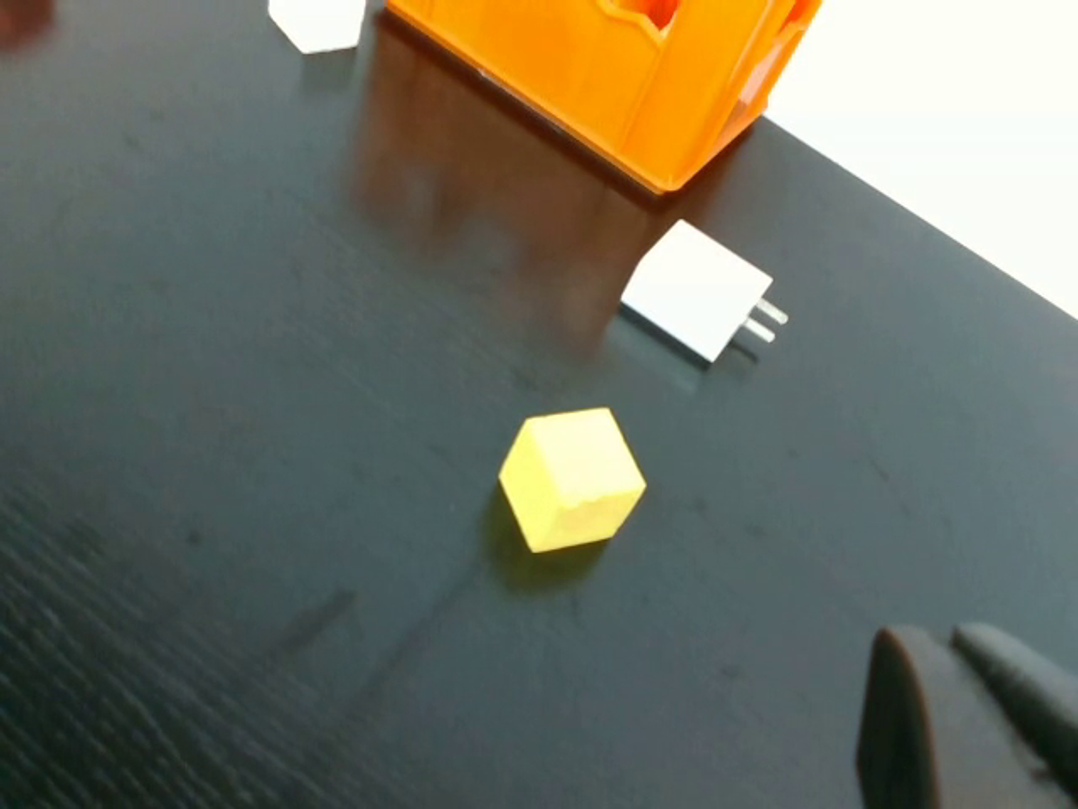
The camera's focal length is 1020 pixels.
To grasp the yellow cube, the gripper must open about 0.05 meters.
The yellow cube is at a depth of 0.35 meters.
